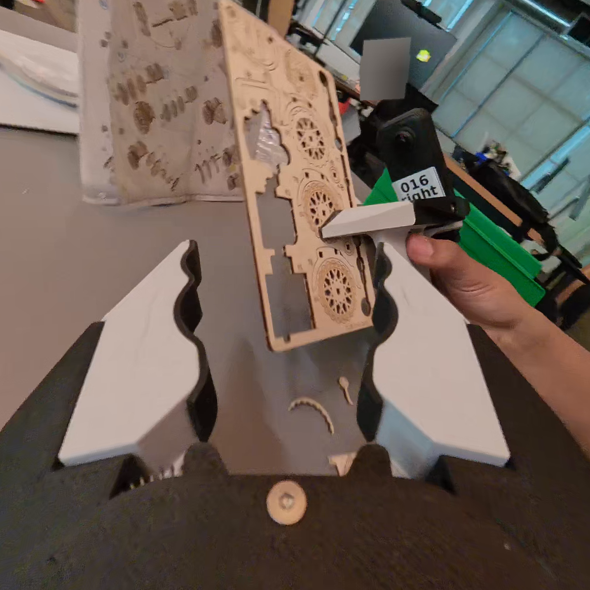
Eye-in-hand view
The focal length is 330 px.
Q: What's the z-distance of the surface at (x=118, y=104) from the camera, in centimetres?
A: 20.8 centimetres from the camera.
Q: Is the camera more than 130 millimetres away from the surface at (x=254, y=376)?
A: yes
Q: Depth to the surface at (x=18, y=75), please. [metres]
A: The surface at (x=18, y=75) sits about 0.273 metres away.
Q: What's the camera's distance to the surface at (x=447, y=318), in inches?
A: About 3.7 inches from the camera.
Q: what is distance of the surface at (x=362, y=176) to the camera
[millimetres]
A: The camera is 3318 millimetres from the surface at (x=362, y=176).
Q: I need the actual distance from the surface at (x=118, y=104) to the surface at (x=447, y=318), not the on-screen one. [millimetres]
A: About 235 millimetres apart.
